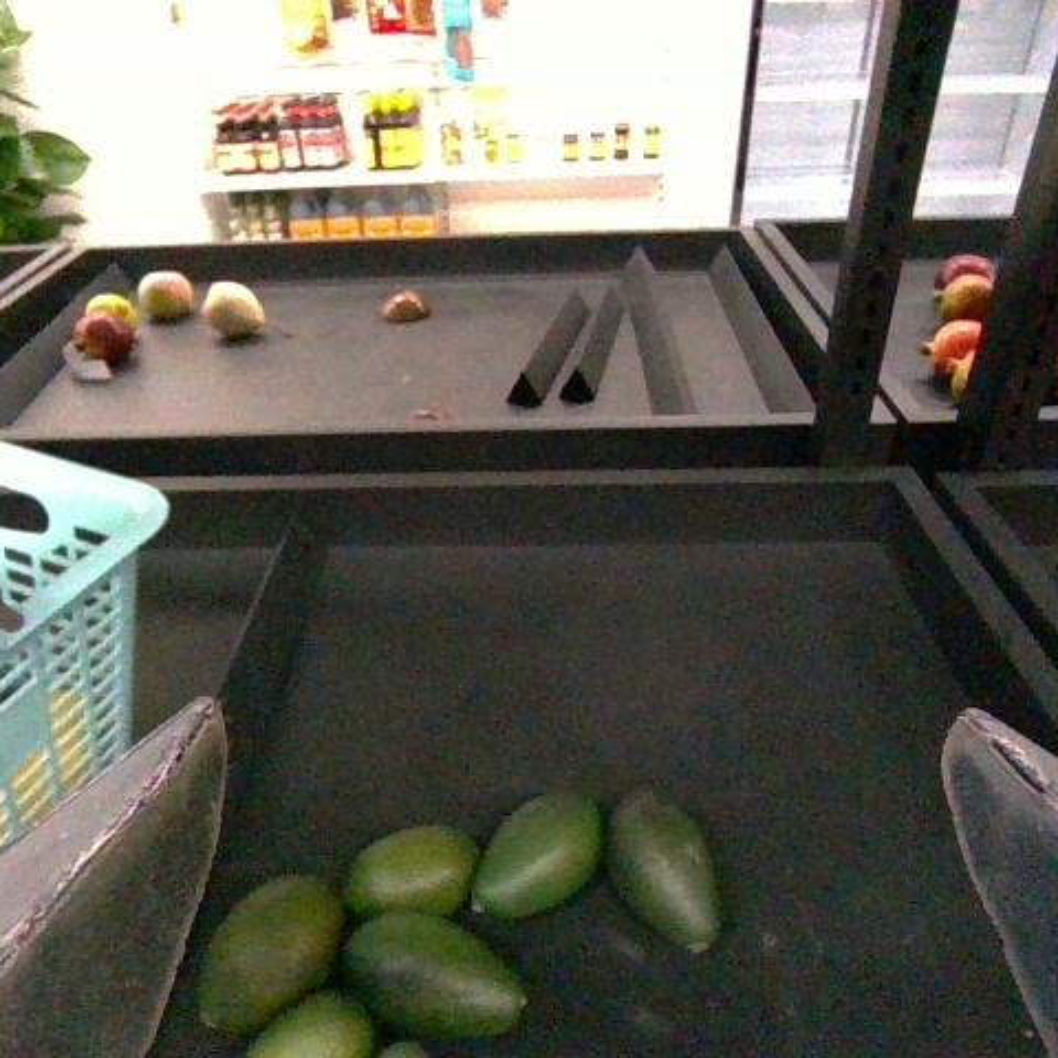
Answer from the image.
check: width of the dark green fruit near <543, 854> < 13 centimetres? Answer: yes
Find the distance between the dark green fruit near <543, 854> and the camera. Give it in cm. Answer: 52.2 centimetres
